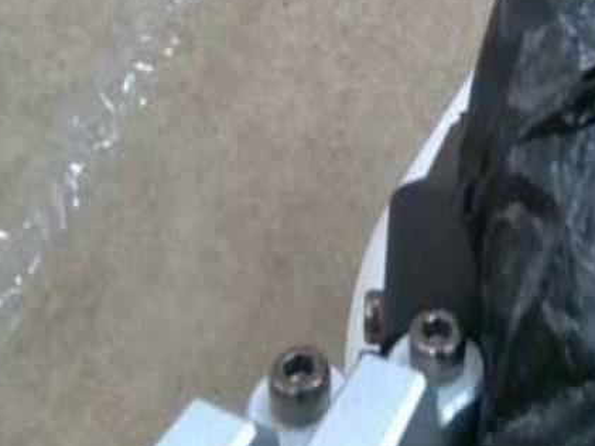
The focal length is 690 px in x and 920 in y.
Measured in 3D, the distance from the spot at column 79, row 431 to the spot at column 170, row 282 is 86 millimeters.
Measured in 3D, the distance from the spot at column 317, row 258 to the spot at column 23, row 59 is 240 millimeters.
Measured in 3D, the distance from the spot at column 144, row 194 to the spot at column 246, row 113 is 87 millimeters.
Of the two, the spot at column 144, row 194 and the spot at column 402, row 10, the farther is the spot at column 402, row 10.
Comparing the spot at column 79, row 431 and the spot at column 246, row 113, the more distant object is the spot at column 246, row 113.
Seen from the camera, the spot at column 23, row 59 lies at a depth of 538 millimeters.
